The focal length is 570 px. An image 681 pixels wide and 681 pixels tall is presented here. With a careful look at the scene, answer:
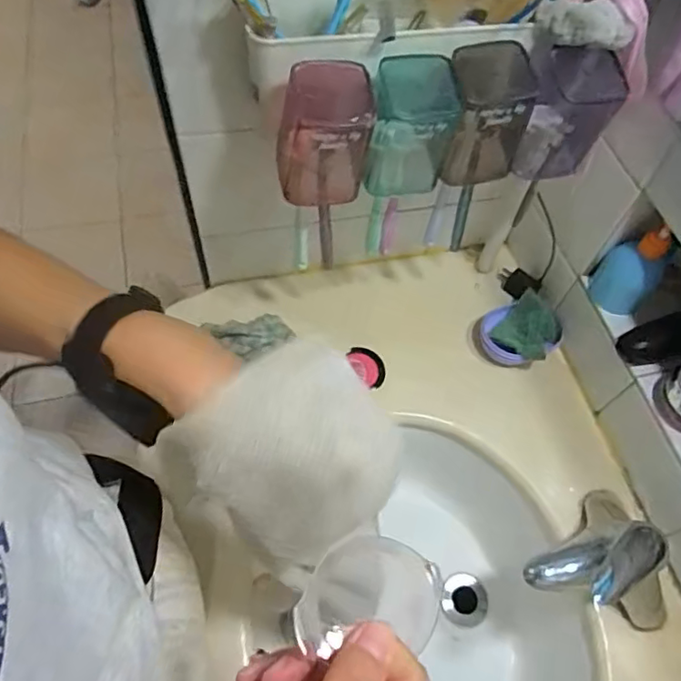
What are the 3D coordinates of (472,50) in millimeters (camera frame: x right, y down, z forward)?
(111, -244, 475)

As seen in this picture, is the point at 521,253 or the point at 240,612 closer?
the point at 240,612

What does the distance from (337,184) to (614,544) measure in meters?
0.436

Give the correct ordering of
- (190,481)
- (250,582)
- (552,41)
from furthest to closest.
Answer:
(250,582) > (552,41) > (190,481)

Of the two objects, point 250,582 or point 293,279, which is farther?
point 293,279

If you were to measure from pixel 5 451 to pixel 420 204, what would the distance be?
1.850 ft

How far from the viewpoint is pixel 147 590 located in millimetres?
366

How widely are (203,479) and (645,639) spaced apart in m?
0.519

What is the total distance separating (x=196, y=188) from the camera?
0.623 meters

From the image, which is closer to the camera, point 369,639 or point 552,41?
point 369,639

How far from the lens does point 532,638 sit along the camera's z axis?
26.87 inches

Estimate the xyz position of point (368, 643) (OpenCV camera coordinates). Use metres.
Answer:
(0.012, 0.130, 0.249)

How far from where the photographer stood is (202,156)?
23.25 inches

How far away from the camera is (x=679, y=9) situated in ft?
1.596

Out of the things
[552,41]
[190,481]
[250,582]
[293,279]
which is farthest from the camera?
[293,279]

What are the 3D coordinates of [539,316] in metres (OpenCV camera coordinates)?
(0.252, -0.031, 0.721)

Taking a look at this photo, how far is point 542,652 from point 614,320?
393mm

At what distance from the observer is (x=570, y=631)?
667mm

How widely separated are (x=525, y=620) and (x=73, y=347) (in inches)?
24.35

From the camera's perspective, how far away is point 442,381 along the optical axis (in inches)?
28.73

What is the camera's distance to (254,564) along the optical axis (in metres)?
0.626

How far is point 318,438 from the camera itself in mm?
342

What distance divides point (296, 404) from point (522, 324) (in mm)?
462
